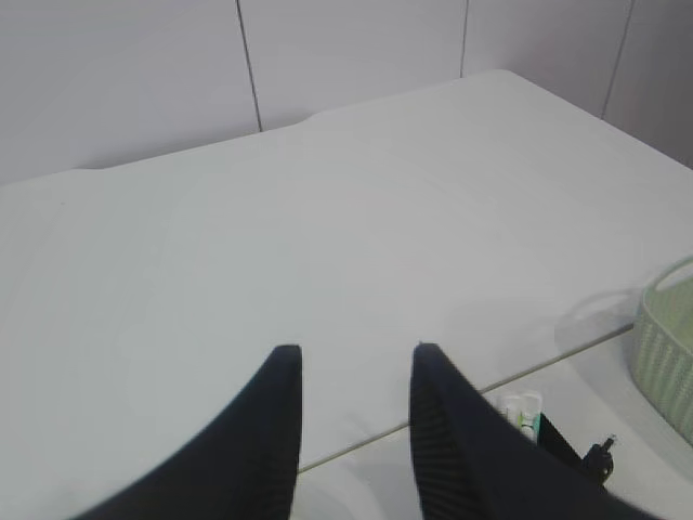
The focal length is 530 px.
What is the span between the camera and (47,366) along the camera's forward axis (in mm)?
529

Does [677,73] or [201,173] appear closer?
[201,173]

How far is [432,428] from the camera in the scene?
9.7cm

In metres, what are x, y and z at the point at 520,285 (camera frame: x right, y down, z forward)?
(0.191, 0.046, 0.586)

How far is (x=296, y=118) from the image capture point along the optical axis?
0.926 meters

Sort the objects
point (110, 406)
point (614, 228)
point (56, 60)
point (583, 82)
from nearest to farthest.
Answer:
point (110, 406) < point (614, 228) < point (56, 60) < point (583, 82)

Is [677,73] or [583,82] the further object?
[677,73]

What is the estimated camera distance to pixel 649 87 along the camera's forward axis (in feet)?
4.022

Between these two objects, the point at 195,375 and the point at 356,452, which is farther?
the point at 195,375

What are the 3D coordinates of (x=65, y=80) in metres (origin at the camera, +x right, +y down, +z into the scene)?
(-0.391, -0.227, 0.749)

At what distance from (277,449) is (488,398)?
0.432m

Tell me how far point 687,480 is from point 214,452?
0.470 metres

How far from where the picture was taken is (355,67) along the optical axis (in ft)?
2.988

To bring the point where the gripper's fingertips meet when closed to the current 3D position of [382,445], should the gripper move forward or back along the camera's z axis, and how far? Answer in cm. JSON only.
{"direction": "forward", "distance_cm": 32.9}

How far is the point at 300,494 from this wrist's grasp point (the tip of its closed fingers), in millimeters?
347

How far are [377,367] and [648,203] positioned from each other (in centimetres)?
43.5

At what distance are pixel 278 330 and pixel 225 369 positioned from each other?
6.6 cm

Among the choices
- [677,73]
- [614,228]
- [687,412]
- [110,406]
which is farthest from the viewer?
[677,73]

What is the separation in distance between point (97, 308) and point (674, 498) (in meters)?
0.564

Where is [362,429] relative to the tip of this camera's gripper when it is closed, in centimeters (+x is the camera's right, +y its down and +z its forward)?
(1.1, 12.9, 34.2)

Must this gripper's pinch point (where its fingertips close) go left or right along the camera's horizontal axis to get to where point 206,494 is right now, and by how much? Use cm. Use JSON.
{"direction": "left", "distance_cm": 1.9}

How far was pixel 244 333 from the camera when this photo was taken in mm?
550

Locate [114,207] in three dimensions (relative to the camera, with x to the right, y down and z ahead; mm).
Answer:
(-317, -49, 732)

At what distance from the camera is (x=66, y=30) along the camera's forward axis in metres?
0.716

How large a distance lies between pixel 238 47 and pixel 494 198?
0.446 meters

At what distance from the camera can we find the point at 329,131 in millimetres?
873

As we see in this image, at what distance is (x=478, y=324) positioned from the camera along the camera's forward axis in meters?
0.546
